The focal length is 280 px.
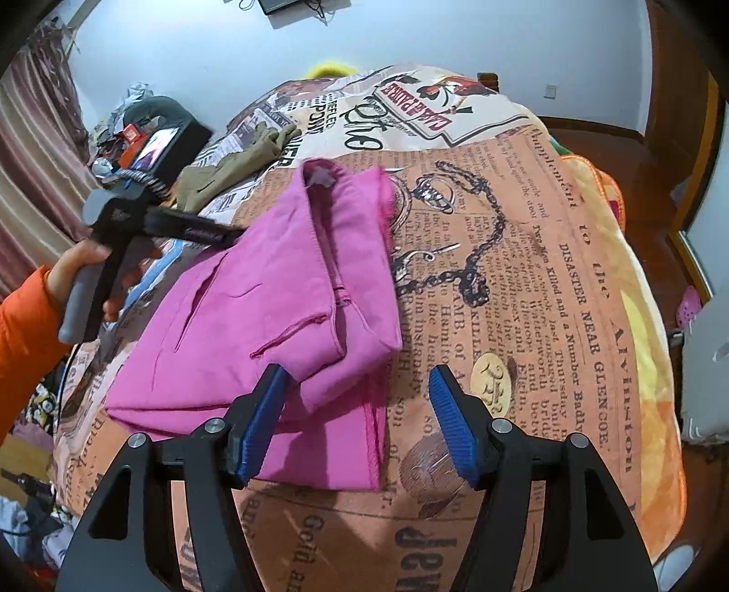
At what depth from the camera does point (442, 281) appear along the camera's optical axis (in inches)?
7.44

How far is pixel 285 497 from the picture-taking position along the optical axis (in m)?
0.102

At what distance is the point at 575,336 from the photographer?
0.529 feet

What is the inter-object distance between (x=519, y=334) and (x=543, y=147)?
26.8cm

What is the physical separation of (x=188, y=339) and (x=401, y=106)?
0.522 m

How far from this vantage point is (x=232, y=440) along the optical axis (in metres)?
0.064

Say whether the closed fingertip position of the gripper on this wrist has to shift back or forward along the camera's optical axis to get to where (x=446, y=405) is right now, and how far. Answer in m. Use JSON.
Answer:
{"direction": "back", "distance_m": 0.039}

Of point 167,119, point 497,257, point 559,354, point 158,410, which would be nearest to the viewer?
point 158,410

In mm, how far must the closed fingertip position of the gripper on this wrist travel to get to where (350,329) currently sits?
24

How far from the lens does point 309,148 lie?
0.402 meters

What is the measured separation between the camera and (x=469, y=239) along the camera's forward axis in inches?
8.81

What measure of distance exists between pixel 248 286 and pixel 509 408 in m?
0.175

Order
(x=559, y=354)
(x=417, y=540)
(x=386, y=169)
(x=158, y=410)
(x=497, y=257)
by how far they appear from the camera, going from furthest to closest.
(x=386, y=169) → (x=497, y=257) → (x=559, y=354) → (x=158, y=410) → (x=417, y=540)

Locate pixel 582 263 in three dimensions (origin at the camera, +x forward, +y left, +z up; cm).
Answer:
(18.9, -20.0, 3.4)

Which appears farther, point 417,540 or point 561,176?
point 561,176

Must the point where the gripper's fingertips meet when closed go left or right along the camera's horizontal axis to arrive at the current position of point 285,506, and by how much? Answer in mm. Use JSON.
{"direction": "left", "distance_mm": 32}

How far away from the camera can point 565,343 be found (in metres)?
0.160

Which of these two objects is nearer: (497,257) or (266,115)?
(497,257)

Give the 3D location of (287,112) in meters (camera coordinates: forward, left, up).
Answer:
(0.570, 0.172, 0.472)

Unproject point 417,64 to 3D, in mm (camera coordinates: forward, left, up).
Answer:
(479, -145, 565)

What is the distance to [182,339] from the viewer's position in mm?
145

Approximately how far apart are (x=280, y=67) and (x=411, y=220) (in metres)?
1.527

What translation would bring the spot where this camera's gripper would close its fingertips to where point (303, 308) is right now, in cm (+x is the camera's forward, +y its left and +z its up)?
(0.8, 2.7, 3.3)

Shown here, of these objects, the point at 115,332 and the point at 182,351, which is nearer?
the point at 182,351

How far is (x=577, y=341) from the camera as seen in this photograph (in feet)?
0.521

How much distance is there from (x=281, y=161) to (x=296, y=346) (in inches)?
14.70

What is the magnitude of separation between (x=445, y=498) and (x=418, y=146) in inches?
15.28
